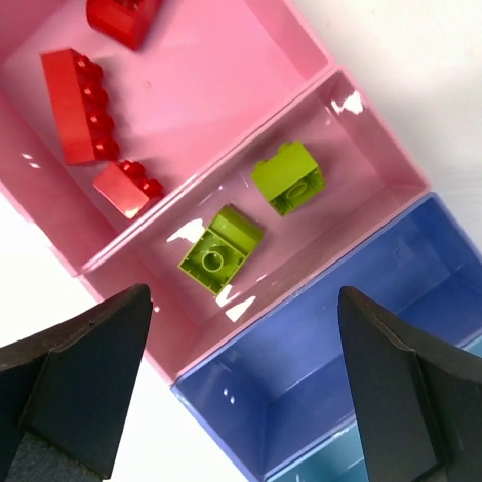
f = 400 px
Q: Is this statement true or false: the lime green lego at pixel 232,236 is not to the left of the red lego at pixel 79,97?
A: true
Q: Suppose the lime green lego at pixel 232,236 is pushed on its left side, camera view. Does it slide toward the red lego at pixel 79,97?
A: no
